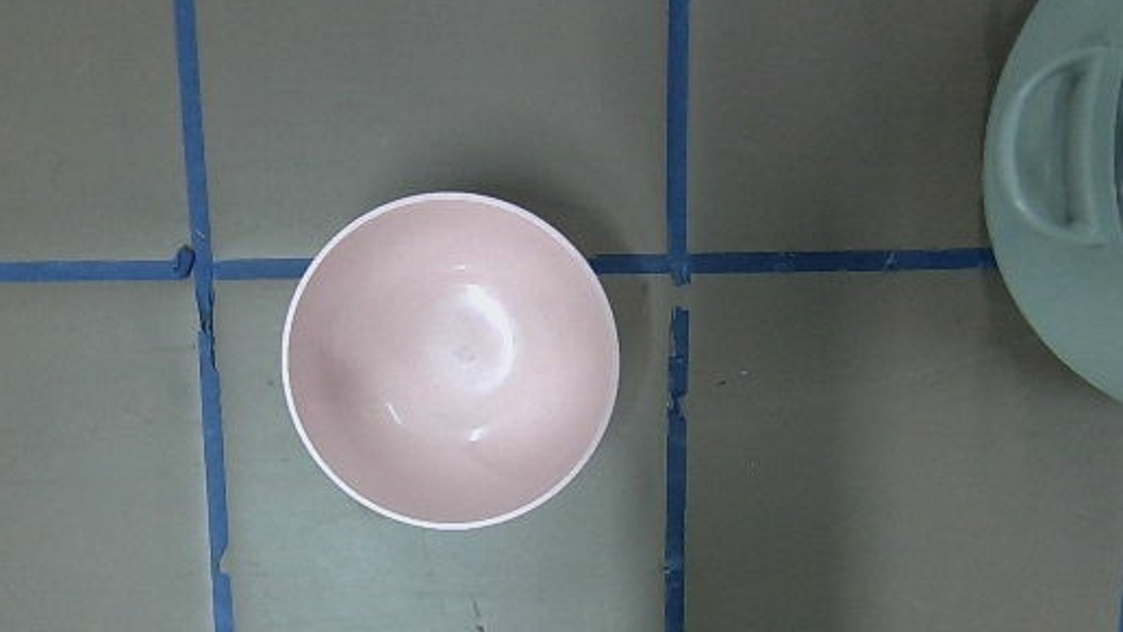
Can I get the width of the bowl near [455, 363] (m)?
roughly 0.149 meters
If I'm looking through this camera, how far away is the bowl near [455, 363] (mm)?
Maybe 504 millimeters.
